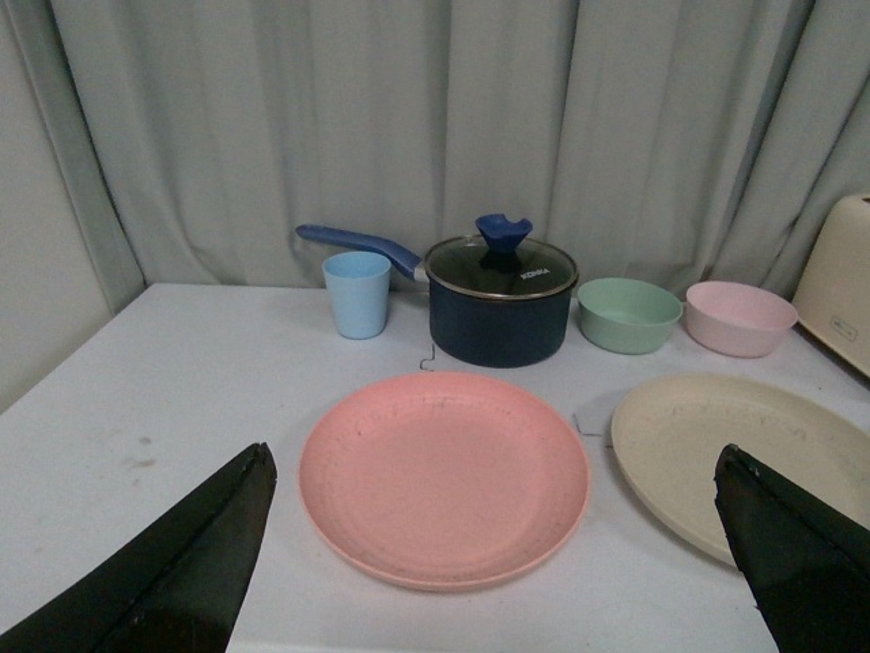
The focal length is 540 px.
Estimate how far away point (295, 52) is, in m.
0.56
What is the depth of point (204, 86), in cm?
57.0
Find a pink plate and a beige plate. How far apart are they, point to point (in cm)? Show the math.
Pink plate: at (446, 476), depth ≈ 44.2 cm
Beige plate: at (741, 416), depth ≈ 51.1 cm
Difference in the image plane ≈ 28.4 cm
Depth difference = 51.1 - 44.2 = 6.9 cm
Distance = √(difference in the image plane² + depth difference²) = √(28.4² + 6.9²) = 29.2 cm
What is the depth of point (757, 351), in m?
0.60
